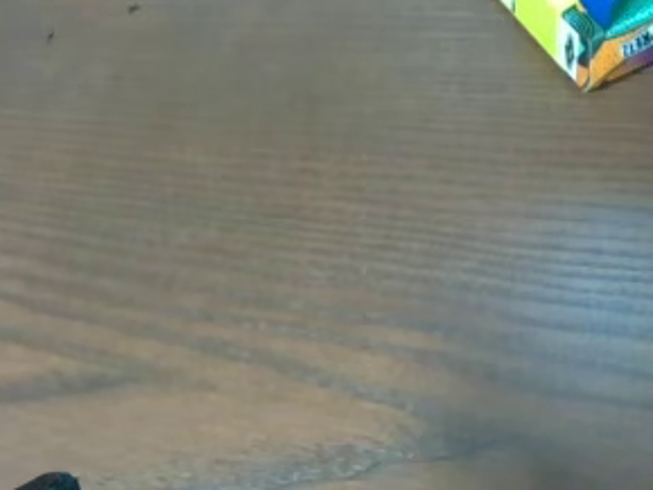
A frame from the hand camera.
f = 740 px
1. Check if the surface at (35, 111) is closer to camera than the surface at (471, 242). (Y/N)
N
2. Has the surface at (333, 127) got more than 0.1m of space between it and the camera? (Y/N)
Y
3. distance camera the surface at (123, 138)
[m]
0.289m
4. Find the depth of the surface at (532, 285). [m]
0.209m
